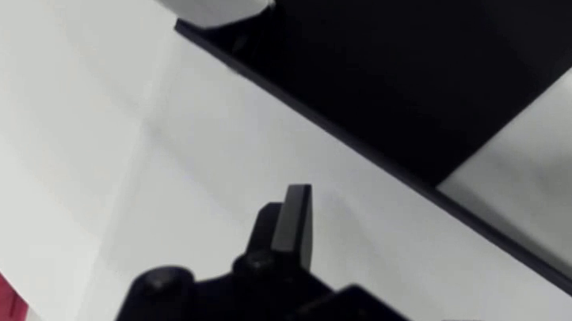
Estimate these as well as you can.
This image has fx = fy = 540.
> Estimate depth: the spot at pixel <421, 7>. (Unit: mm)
186
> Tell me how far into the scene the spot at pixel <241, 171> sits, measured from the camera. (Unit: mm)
201
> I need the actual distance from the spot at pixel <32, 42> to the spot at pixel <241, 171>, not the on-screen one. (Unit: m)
0.105
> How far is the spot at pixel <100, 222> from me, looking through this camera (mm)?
261
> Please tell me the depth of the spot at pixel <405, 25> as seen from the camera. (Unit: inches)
7.6
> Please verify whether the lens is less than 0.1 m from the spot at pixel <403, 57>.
No.
